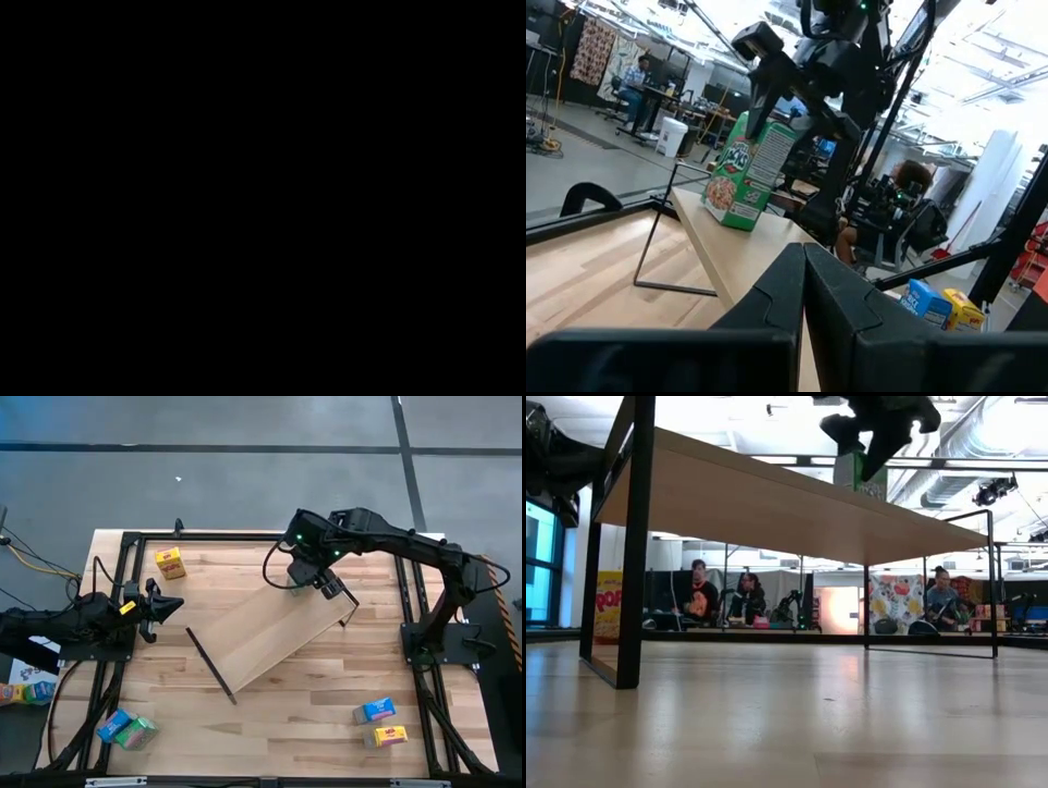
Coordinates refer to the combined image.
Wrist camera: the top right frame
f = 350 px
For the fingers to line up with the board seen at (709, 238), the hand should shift 7.4 centimeters to the left.
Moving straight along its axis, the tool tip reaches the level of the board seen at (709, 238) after 21.5 centimeters.
